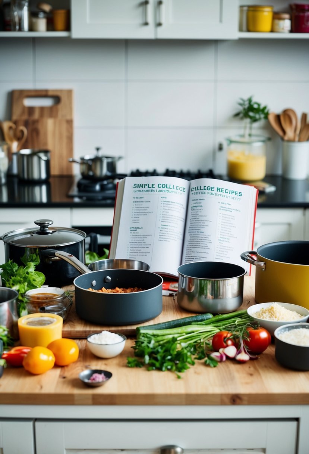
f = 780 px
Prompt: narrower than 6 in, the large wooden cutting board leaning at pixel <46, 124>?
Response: no

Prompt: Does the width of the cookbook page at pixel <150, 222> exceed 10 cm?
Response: yes

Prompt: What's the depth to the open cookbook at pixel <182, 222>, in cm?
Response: 221.4 cm

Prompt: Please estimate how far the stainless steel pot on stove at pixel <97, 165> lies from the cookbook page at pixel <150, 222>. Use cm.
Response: 124.2 cm

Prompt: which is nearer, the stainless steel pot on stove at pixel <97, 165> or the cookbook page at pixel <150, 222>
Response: the cookbook page

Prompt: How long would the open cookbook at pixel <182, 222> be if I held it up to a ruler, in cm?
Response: 39.7 cm

